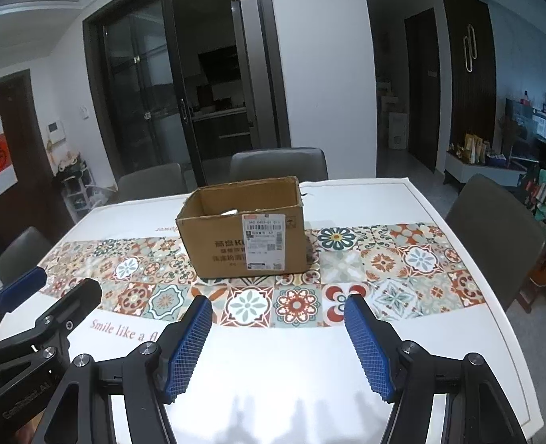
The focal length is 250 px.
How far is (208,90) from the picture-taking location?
3378 millimetres

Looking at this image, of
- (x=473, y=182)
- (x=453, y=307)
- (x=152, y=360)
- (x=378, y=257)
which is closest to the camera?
(x=152, y=360)

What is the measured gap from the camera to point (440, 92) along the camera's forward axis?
6.430ft

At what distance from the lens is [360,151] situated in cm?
153.8

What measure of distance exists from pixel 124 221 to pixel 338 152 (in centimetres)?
133.3

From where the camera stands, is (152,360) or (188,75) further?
(188,75)

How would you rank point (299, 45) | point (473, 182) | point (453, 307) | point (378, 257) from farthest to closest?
point (299, 45) → point (473, 182) → point (378, 257) → point (453, 307)

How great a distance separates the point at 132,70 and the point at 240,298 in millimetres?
1954

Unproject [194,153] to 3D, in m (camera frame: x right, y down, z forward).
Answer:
(-0.595, -0.528, 1.765)

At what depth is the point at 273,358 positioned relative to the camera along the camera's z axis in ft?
1.079

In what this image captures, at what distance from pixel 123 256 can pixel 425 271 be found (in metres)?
0.766

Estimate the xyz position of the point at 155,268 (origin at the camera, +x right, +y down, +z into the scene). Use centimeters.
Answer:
(-29.1, 11.1, 55.3)

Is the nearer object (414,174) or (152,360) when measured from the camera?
(152,360)

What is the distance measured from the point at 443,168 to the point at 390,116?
124.5 centimetres

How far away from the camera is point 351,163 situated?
159.4 centimetres

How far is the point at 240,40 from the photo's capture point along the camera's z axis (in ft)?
4.643

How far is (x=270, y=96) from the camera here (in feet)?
5.027

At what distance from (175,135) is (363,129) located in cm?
136.9

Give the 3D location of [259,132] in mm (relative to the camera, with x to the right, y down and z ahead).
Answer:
(-105, -676, 1771)

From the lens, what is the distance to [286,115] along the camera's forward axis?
1.474 m

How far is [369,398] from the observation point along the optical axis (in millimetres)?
249

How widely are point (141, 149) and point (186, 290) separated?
1.790 m

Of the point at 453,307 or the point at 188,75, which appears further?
the point at 188,75
